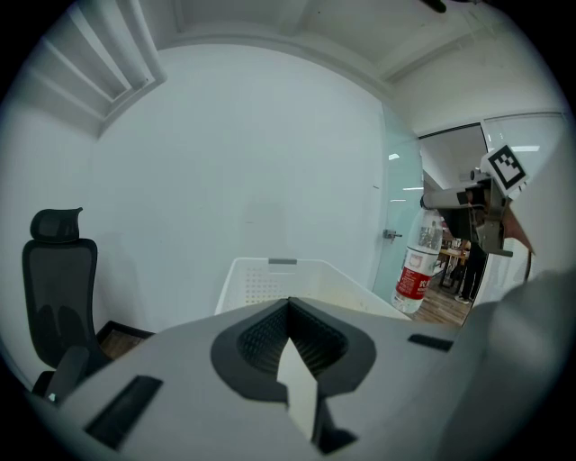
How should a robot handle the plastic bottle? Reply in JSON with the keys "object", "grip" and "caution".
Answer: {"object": "plastic bottle", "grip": "close gently around the middle of the body", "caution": "avoid squeezing hard, since thin plastic can dent"}
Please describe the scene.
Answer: A wide fisheye view shows a room with plain white walls, a black office chair on the left and a white plastic basket in the middle. On the right, another gripper with a black and white marker is by a clear bottle, near a glass door that opens onto another area. The camera's own gripper, with dark fingers, is at the bottom.
What is the depth value of the spot at pixel (x=376, y=200)? Reply in plain English.
Answer: Maybe 107.8 cm.
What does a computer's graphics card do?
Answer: It processes and produces the images shown on the screen.
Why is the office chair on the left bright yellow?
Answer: It isn't yellow; it's black.
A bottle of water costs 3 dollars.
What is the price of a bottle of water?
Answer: 3 dollars
i need the depth for the spot at pixel (x=350, y=118)
Reply in plain English.
Answer: Around 90.4 cm.
